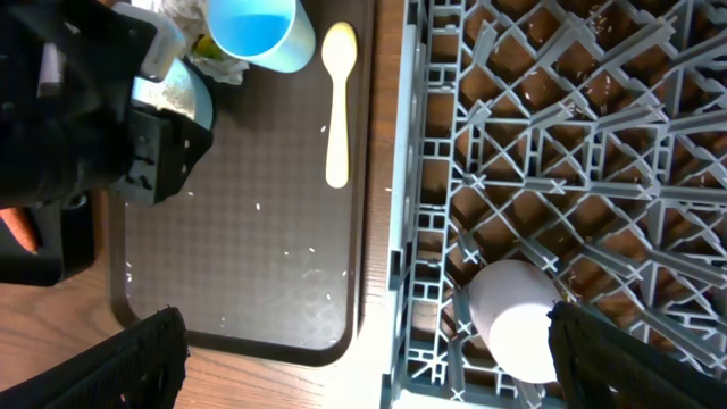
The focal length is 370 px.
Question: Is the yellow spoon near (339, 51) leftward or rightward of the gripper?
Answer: left

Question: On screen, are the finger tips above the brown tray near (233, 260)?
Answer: no

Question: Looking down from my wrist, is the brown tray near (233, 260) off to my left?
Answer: yes

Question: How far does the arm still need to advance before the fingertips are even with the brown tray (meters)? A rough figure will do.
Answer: 0.27 m

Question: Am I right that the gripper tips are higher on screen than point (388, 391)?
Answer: yes

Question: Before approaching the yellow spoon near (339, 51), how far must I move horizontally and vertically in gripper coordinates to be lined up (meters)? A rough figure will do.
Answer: 0.02 m to the left, 0.06 m up

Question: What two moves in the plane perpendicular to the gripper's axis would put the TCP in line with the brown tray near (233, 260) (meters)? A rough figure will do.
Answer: 0.14 m to the left, 0.15 m down

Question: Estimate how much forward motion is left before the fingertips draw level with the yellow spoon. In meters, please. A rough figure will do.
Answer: 0.31 m

